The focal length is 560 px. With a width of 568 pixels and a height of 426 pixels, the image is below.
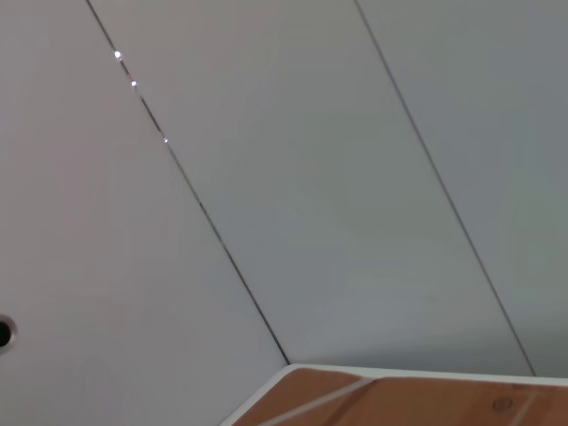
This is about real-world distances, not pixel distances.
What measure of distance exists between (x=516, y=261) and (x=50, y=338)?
600mm

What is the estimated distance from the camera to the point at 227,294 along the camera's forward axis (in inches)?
37.87

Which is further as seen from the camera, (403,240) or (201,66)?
(201,66)

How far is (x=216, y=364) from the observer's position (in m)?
0.923

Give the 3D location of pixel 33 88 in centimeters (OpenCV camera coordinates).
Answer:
(-35.5, -17.7, 81.9)

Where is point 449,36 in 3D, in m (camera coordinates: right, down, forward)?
(0.162, -0.173, 0.557)

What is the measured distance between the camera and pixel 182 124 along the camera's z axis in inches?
35.23

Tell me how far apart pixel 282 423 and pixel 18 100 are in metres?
0.580

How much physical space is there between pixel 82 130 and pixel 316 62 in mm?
390

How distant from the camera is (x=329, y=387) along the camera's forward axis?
81.5 cm

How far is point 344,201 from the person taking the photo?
743mm

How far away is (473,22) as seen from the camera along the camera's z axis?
0.535 meters

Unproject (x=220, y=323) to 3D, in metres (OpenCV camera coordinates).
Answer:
(-0.105, 0.183, 0.942)

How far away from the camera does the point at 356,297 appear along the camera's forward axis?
2.663ft

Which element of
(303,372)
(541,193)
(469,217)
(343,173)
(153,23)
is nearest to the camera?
(541,193)

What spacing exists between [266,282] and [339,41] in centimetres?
44.5

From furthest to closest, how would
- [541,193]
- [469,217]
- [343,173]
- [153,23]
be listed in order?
[153,23]
[343,173]
[469,217]
[541,193]

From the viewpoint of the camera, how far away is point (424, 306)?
734 mm

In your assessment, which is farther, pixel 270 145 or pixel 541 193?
pixel 270 145

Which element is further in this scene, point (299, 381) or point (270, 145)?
point (299, 381)

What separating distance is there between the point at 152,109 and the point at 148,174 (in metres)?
0.106

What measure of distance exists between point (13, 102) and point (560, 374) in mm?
784

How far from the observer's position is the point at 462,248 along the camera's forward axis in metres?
0.656
